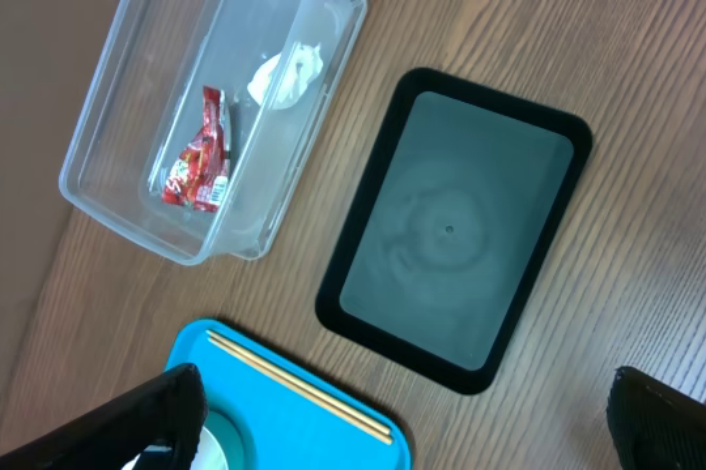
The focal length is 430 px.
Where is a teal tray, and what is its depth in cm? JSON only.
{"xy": [296, 436], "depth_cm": 47.1}
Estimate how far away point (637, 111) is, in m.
0.390
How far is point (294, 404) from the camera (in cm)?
47.0
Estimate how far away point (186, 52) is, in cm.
48.4
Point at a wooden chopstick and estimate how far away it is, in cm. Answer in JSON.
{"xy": [310, 392], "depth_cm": 46.0}
